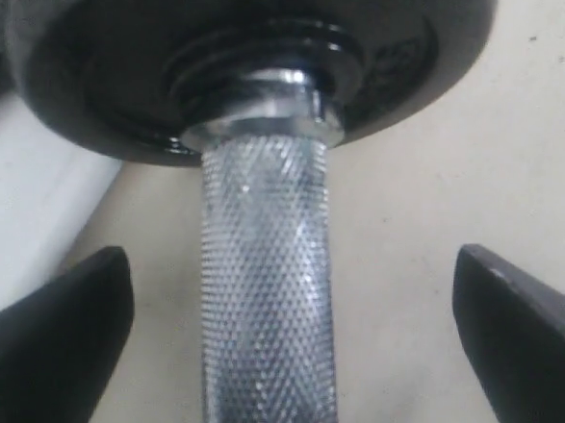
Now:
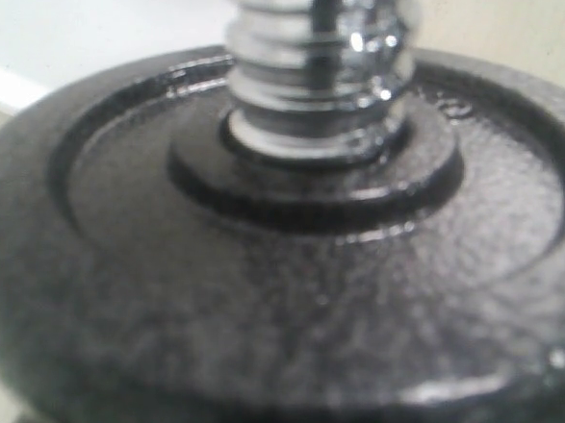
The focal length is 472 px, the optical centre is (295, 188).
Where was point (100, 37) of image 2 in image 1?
out of view
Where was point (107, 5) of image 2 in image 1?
out of view
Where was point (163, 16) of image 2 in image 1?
out of view
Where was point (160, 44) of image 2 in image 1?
out of view
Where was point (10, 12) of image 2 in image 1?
out of view
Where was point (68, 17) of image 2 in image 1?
out of view
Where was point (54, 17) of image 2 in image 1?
out of view
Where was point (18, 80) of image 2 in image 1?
out of view
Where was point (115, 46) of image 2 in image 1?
out of view
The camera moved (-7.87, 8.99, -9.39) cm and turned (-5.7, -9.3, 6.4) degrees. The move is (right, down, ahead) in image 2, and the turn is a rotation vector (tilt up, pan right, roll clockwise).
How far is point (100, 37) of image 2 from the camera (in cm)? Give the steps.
Same point in image 1: out of view, so can't triangulate
Depth by eye ≈ 24.9 cm
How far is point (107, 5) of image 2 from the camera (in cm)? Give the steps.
Same point in image 1: out of view, so can't triangulate
Depth by eye ≈ 25.0 cm
